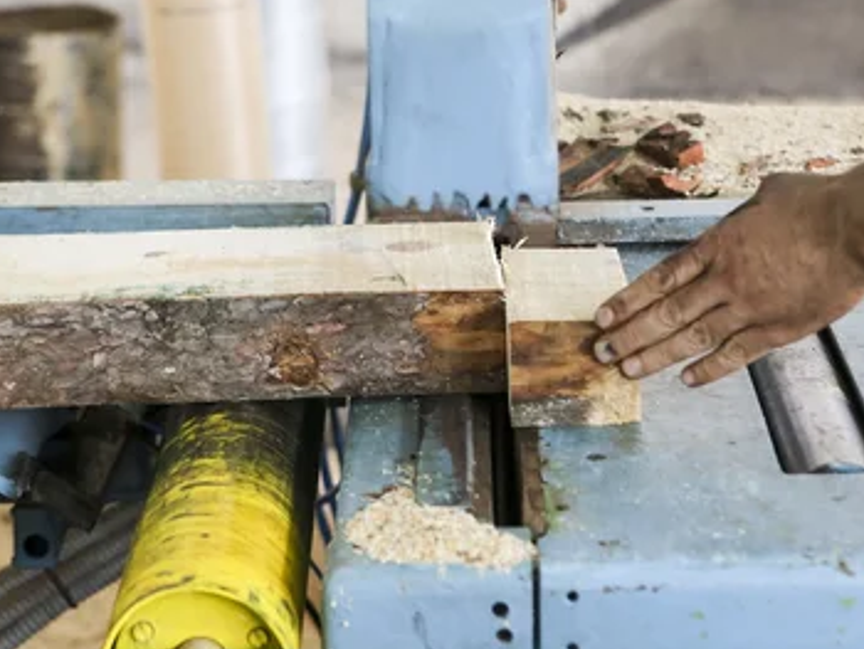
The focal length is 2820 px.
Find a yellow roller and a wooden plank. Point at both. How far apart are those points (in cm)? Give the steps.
Yellow roller: pixel (220, 539), depth ≈ 232.0 cm
Wooden plank: pixel (564, 341), depth ≈ 241.5 cm
Gap across the image ≈ 32.4 cm
Depth gap = 241.5 − 232.0 = 9.5 cm
Total distance = √(gap across the image² + depth gap²) = √(32.4² + 9.5²) = 33.8 cm
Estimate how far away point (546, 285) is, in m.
2.491
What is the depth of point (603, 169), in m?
2.989
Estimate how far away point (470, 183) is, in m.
2.718
